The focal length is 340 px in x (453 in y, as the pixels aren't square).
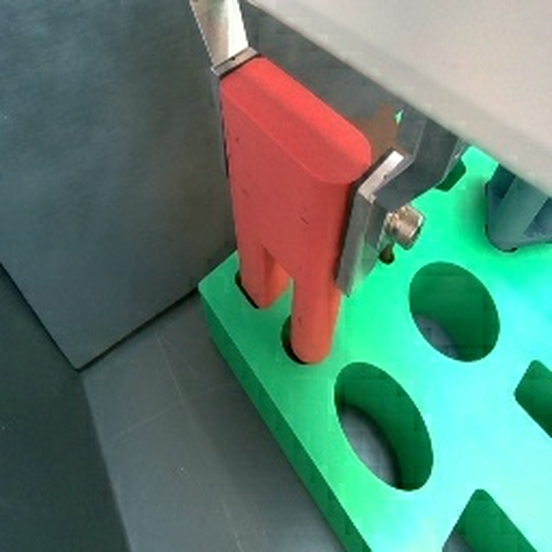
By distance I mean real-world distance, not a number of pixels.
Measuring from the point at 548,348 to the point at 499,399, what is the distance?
4.3 cm

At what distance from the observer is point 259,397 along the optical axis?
200 mm

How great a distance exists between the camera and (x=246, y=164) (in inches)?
5.62

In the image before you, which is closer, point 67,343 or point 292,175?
point 292,175

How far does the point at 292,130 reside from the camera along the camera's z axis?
12.0cm

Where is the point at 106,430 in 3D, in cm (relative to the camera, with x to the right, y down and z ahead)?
(-10.7, 7.5, 22.0)

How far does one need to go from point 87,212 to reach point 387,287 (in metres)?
0.19

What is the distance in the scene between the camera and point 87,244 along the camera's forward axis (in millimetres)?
221

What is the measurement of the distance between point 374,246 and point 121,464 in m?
0.19

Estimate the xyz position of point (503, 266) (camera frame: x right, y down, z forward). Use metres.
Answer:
(0.149, -0.006, 0.213)

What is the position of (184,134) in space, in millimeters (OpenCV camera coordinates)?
(-59, -75, 234)

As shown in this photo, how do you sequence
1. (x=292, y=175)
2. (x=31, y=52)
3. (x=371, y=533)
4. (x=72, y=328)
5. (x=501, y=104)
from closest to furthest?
(x=501, y=104) < (x=292, y=175) < (x=371, y=533) < (x=31, y=52) < (x=72, y=328)

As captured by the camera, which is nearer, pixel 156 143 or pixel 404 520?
pixel 404 520

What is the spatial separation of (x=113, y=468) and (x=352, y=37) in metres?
0.22

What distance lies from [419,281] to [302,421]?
112 millimetres

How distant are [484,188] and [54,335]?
309 mm

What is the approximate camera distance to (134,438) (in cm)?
21.8

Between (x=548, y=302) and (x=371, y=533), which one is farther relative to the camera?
(x=548, y=302)

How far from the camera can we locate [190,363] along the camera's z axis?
240mm

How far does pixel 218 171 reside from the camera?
0.25 meters

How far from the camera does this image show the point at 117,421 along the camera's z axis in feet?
0.73

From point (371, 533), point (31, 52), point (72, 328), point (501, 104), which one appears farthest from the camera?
point (72, 328)

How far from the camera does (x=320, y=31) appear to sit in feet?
0.26
